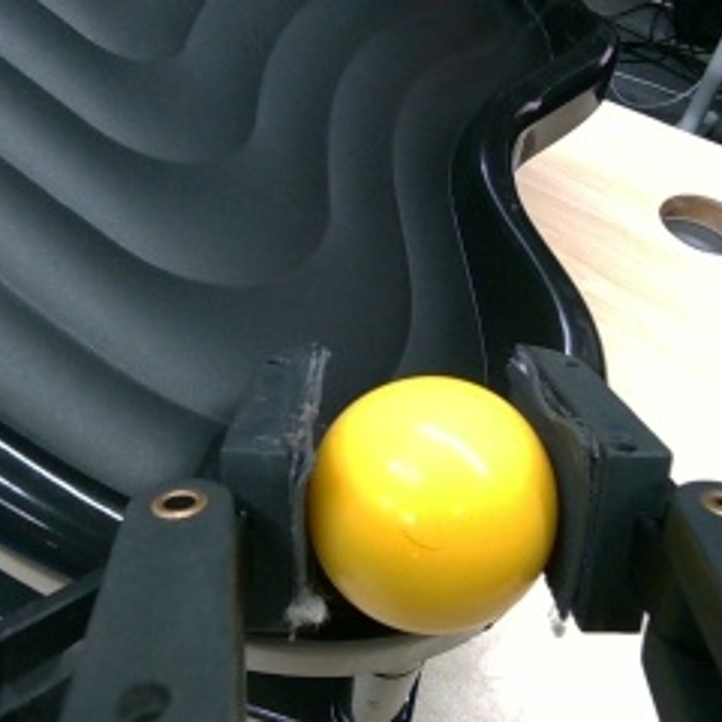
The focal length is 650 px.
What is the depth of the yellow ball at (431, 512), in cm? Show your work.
Actual size ≈ 3.3 cm
Edges: (431, 377), (431, 633)
Apparent size = 633 - 377 = 256 px
Distance from the camera = focal length × actual size / apparent size = 650 × 3.3 / 256 = 8.4 cm
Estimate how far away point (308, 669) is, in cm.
9.6
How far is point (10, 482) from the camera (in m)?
0.088
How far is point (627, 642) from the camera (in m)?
0.207
